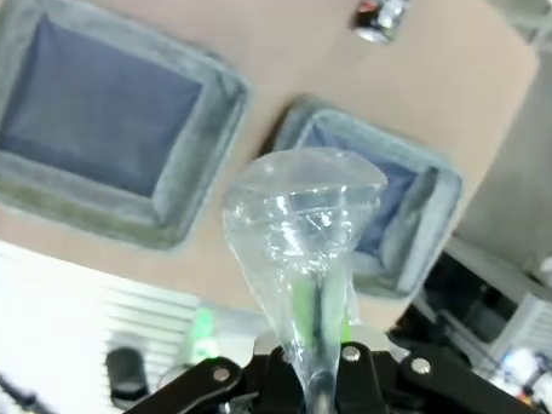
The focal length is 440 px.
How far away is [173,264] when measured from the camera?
590 millimetres

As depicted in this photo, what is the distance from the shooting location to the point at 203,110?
50.8 cm

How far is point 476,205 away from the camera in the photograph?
2170mm

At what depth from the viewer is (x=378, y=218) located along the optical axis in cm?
67.9

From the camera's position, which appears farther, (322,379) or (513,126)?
(513,126)

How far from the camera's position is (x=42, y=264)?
66.3 centimetres

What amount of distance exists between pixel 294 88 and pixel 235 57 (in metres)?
0.089

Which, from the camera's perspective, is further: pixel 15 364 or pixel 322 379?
pixel 15 364

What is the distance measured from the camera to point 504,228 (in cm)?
235.1

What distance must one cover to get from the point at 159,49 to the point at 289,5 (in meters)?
0.167

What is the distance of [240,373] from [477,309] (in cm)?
188.5

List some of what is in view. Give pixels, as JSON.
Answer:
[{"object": "crumpled clear bottle", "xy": [303, 230]}]

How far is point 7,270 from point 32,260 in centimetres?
5.0

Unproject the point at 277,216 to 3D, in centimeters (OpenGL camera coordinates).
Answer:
(0.0, -0.2, -11.7)

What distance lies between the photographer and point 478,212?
86.76 inches

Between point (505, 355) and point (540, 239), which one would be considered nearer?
point (505, 355)

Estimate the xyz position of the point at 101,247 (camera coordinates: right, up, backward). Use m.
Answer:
(-0.226, -0.053, -0.541)

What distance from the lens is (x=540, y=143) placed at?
2.197 m
